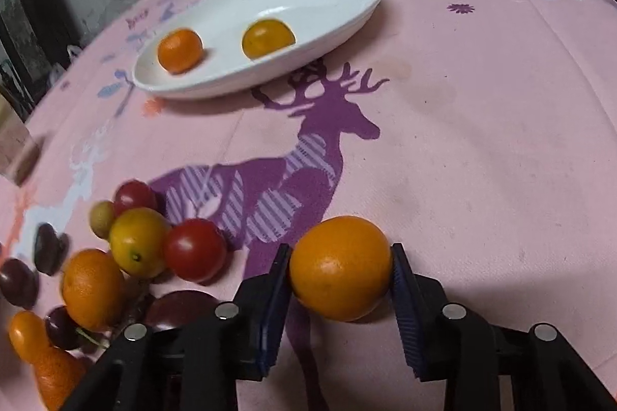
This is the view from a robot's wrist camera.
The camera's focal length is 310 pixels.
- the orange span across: 1.4 inches
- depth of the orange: 3.8 inches
